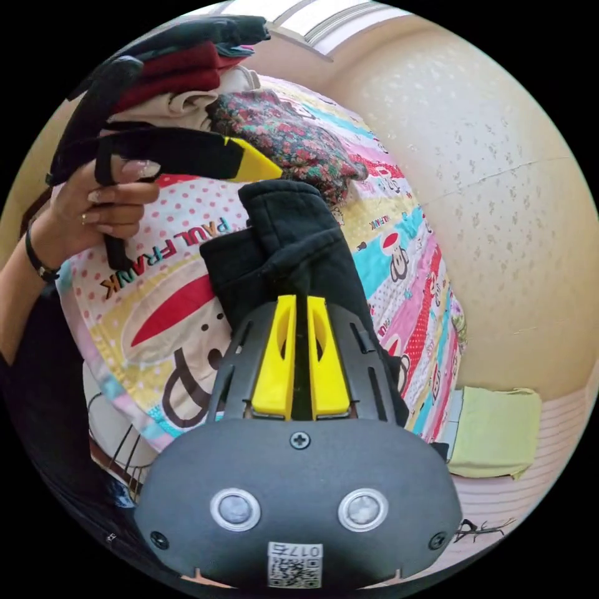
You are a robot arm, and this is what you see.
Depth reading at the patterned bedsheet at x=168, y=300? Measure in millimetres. Its depth is about 165 millimetres.
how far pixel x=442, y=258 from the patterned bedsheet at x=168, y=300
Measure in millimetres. The distance is about 1665 millimetres.
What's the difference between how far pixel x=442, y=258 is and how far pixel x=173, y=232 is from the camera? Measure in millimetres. My estimate is 935 millimetres.
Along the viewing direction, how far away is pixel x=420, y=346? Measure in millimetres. 557 millimetres.
